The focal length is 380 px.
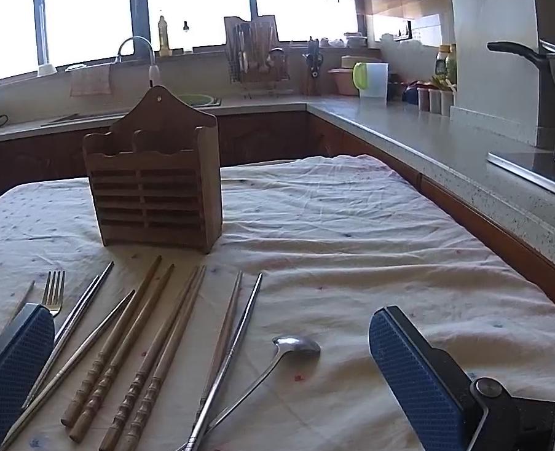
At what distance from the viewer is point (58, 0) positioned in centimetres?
172.9

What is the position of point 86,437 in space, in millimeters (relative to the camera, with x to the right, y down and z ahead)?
(-108, 132, 182)

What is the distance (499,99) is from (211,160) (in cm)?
73.9

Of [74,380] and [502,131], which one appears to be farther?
[502,131]

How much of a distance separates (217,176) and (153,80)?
5.019ft

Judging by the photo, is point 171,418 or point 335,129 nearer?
point 171,418

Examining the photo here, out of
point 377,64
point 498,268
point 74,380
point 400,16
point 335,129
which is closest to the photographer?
point 74,380

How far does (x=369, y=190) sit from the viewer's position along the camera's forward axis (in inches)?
23.48

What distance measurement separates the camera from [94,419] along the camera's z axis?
19.7cm

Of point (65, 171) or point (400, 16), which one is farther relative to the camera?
point (400, 16)

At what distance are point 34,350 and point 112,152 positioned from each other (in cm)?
40.4

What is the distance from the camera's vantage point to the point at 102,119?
4.491 feet

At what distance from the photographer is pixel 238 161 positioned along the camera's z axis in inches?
59.63

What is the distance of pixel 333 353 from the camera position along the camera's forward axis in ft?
0.873

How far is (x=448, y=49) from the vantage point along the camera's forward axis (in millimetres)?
1187

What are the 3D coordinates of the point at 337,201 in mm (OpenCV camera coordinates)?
(89, -35, 556)

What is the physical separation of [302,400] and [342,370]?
3.8 cm

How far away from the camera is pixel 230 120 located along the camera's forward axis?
144.7cm

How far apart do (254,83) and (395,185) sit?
1354 mm

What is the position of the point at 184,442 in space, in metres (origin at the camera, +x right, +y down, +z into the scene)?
(-0.048, 0.129, 0.191)

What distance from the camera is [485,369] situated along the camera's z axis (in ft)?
0.766

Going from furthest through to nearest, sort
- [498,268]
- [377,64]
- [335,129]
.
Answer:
[377,64], [335,129], [498,268]

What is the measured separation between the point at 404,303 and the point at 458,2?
0.909 m
